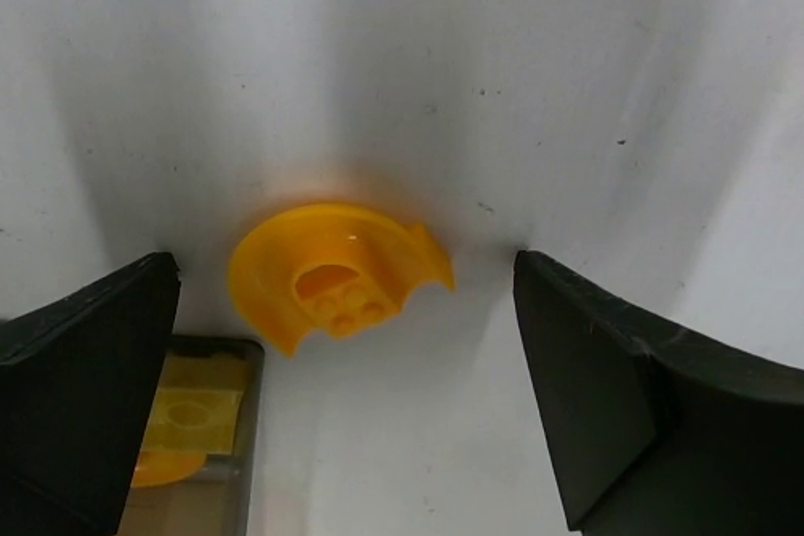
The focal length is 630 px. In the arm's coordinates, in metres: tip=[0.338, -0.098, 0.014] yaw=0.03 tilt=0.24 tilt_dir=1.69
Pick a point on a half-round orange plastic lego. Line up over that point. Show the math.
Half-round orange plastic lego: at (334, 268)
Where the gripper would land: (341, 265)
Gap right in the image: about -0.002 m
Gap up in the image: about 0.003 m
Image right, in the arm's axes = (cos(yaw), sin(yaw)) = (cos(0.03), sin(0.03)) = (1.000, 0.030)
Image up, in the arm's axes = (-sin(yaw), cos(yaw)) = (-0.030, 1.000)
Move = gap right * image right + gap up * image up = -0.002 * (1.000, 0.030) + 0.003 * (-0.030, 1.000) = (-0.002, 0.003) m
New position = tip + move = (0.338, -0.098) + (-0.002, 0.003) = (0.336, -0.095) m
Length of the move = sqrt((-0.002)^2 + 0.003^2) = 0.004 m
Lined up before moving (within 0.02 m)? 0.004 < 0.02, so yes
